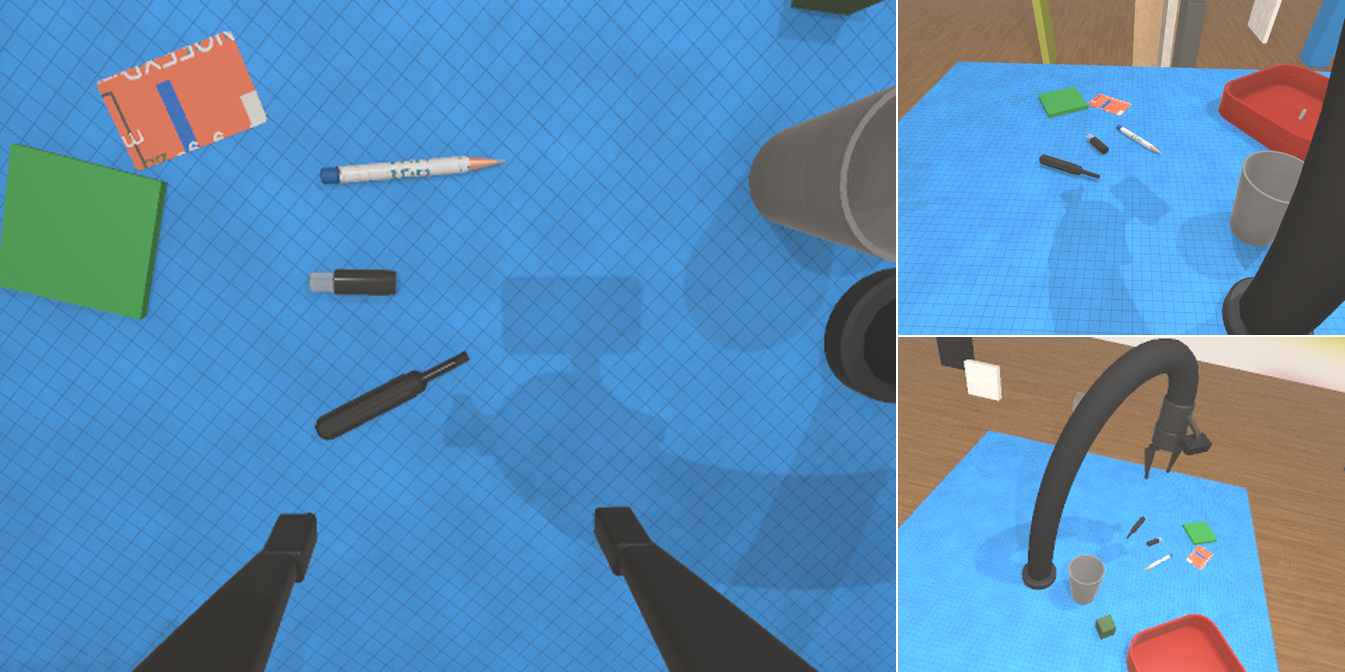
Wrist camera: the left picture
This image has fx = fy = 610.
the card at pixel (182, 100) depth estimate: 363 mm
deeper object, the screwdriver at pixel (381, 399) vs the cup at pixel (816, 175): The screwdriver
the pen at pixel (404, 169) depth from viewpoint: 370 mm
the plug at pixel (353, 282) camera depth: 379 mm
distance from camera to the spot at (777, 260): 404 mm
